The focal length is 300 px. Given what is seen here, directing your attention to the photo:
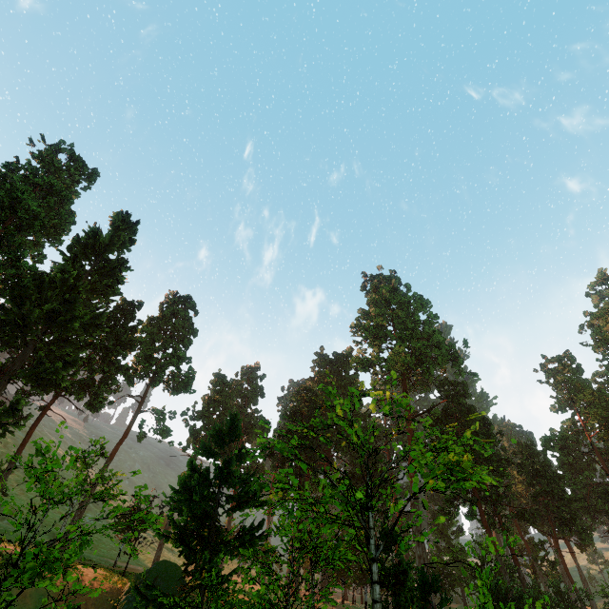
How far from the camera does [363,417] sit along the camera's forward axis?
5253cm

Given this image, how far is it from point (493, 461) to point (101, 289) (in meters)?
52.9

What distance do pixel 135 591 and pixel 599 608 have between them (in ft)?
284

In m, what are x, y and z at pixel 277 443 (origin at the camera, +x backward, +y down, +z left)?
(-13.45, 6.16, 1.20)

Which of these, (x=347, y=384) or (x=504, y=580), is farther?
(x=347, y=384)

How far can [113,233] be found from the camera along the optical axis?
36.2 meters

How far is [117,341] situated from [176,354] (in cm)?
694

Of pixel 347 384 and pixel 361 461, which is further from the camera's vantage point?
pixel 347 384

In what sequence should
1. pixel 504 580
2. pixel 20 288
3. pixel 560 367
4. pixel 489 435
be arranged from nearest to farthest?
pixel 20 288
pixel 504 580
pixel 489 435
pixel 560 367

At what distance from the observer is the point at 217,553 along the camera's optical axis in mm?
18484

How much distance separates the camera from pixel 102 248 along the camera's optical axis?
111ft

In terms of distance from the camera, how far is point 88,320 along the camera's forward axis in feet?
97.5

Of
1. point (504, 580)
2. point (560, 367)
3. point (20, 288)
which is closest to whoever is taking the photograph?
point (20, 288)

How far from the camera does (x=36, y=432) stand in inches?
2640

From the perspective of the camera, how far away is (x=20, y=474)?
43469 millimetres

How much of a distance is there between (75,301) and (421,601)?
1274 inches

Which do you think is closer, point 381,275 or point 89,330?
point 89,330

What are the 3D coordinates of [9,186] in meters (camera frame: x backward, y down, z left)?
(-27.23, -10.51, 26.34)

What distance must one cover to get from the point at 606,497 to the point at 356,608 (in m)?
36.0

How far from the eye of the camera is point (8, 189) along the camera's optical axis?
28.8m

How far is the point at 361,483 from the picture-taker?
47.8 meters

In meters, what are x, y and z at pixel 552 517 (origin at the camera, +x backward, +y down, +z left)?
(-56.38, 39.37, -45.89)

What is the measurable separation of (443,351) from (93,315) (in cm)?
4341
